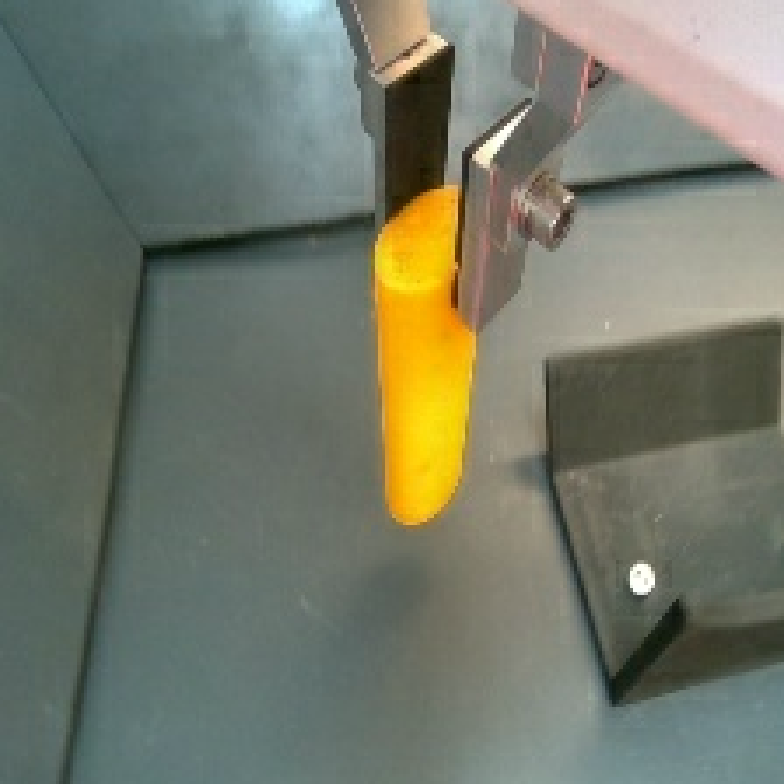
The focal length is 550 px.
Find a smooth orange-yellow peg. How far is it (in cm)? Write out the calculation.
Location: (428, 355)
Edge pixels: (419, 198), (434, 513)
Size in pixels = sqrt((434 - 419)^2 + (513 - 198)^2) = 315 px
Real size: about 9.6 cm
Distance = focal length * real size / size in pixels = 550 * 9.6 / 315 = 16.8 cm
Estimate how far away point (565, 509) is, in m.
0.248
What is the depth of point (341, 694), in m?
0.217
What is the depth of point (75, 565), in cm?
22.8
